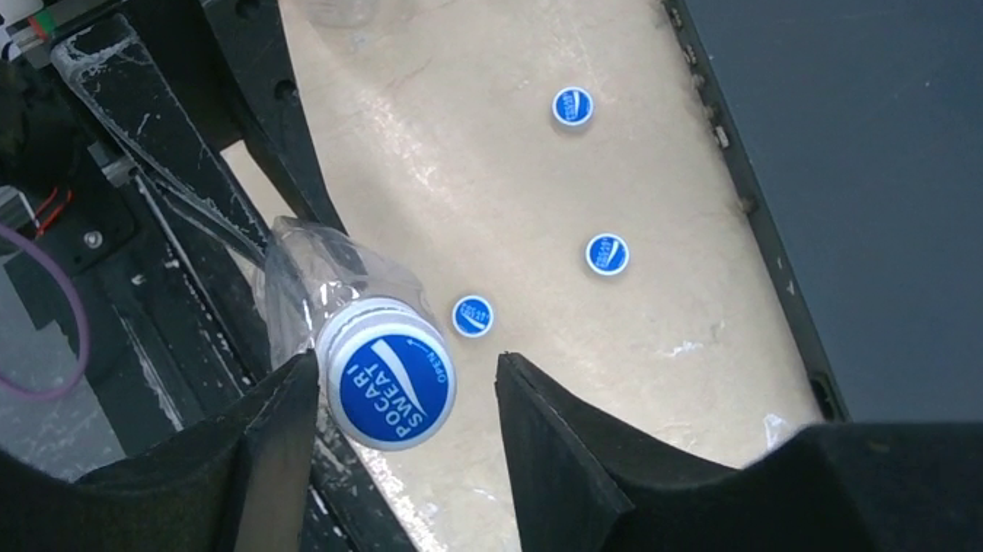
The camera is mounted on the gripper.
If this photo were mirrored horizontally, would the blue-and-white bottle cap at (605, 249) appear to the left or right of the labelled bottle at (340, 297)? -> Left.
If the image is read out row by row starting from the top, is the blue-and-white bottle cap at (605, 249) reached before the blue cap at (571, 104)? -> No.
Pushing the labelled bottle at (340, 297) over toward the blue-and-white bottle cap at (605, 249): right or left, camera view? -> Right.
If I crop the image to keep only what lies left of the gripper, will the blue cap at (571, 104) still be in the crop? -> No.
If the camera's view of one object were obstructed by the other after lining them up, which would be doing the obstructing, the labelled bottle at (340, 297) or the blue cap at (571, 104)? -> The labelled bottle.
